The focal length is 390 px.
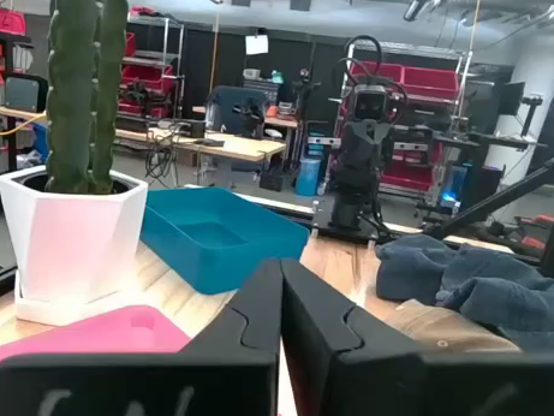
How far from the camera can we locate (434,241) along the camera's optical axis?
64.6cm

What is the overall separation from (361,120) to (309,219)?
0.265 metres

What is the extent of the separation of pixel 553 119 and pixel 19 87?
4915 mm

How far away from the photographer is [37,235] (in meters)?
0.341

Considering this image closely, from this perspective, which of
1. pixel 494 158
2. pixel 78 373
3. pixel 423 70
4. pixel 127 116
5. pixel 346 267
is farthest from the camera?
pixel 423 70

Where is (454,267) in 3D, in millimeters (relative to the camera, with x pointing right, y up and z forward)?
(245, -83, 558)

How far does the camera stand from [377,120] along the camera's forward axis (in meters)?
0.627

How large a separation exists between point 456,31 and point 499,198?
461.9 cm

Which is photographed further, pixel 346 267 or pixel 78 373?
pixel 346 267

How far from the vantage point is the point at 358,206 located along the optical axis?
2.512 feet

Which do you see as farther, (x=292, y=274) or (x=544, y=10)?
(x=544, y=10)

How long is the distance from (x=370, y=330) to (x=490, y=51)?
205.23 inches

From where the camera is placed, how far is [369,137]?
0.638 metres

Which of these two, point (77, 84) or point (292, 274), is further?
point (77, 84)

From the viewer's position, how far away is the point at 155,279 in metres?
0.510

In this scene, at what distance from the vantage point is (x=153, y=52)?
15.897ft

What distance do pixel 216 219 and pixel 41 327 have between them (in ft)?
1.421

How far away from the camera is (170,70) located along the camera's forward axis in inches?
187.03

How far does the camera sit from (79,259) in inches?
14.29

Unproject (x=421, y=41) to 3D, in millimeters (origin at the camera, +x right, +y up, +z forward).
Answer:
(1666, 1936, 4668)

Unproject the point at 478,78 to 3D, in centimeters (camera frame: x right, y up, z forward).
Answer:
(222.7, 143.3, 449.7)

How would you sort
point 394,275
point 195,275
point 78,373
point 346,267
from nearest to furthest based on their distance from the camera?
1. point 78,373
2. point 195,275
3. point 394,275
4. point 346,267

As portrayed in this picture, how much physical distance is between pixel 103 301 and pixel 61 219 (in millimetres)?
110
